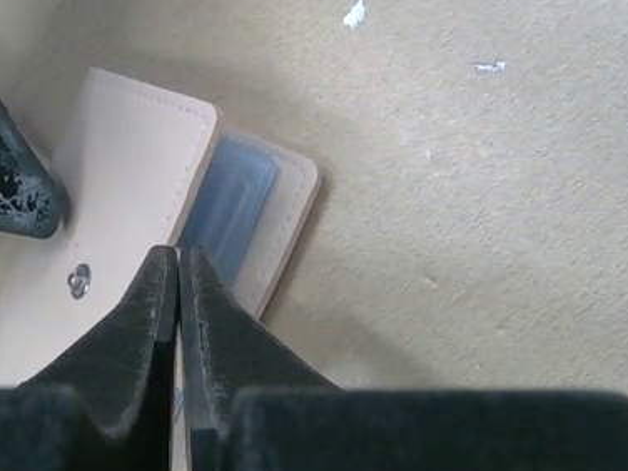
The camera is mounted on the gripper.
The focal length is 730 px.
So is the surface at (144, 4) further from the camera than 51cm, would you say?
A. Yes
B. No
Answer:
B.
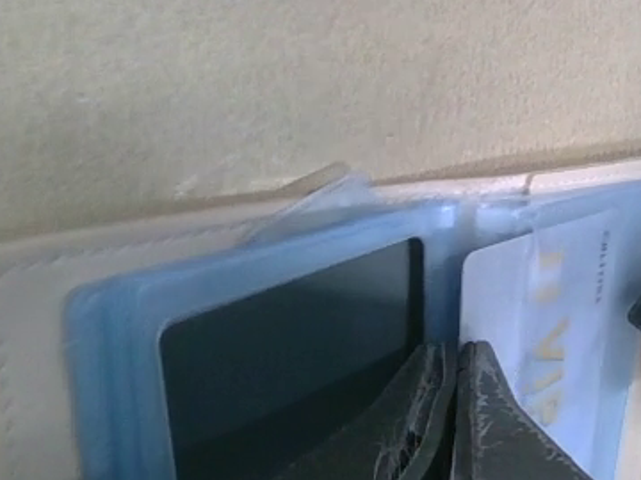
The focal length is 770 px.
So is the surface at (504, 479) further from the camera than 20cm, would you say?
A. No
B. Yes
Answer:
A.
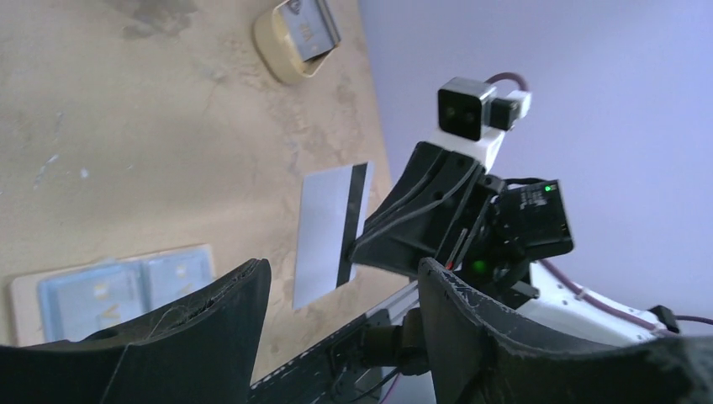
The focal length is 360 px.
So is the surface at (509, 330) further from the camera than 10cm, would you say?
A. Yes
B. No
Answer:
B.
